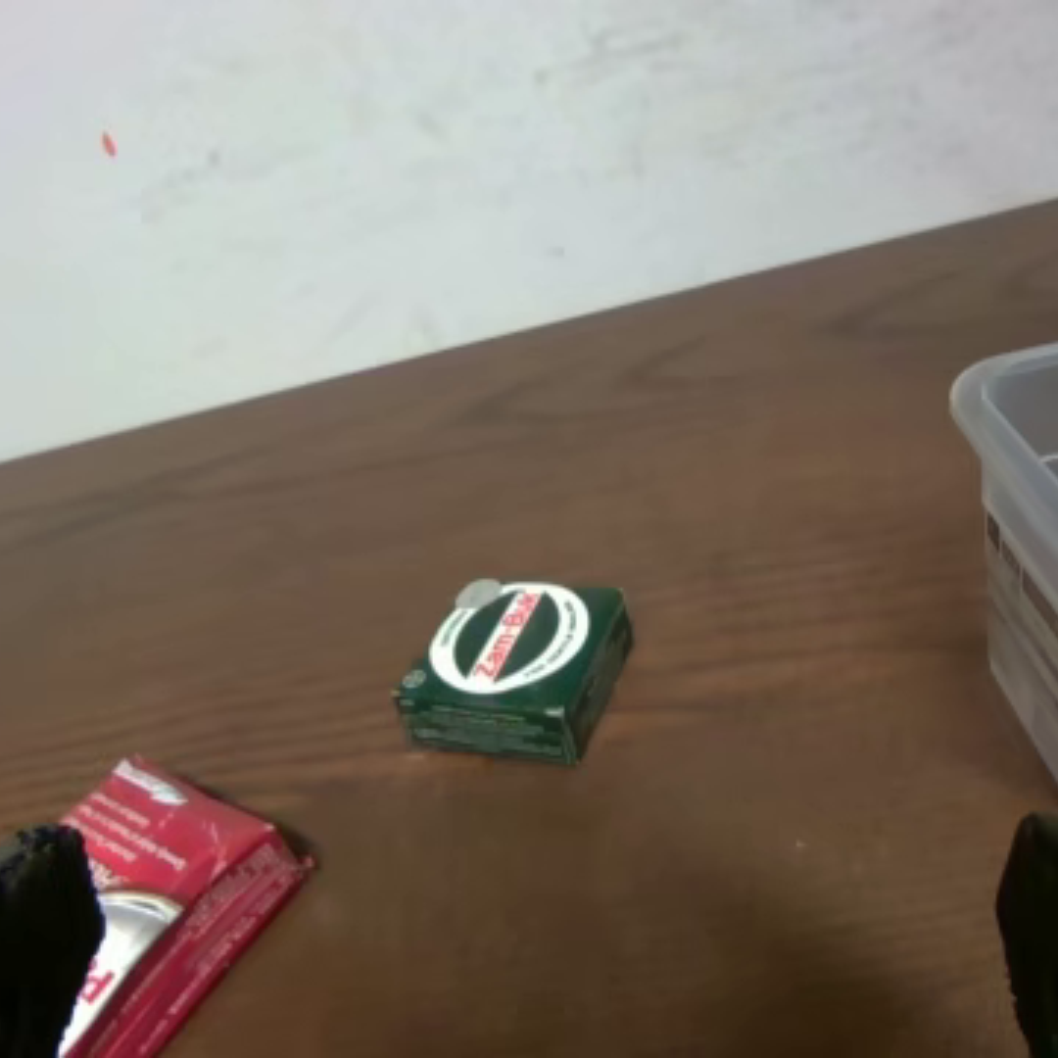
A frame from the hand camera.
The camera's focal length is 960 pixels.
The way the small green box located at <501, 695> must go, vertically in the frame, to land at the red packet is down.
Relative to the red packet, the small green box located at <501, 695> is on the right in the image.
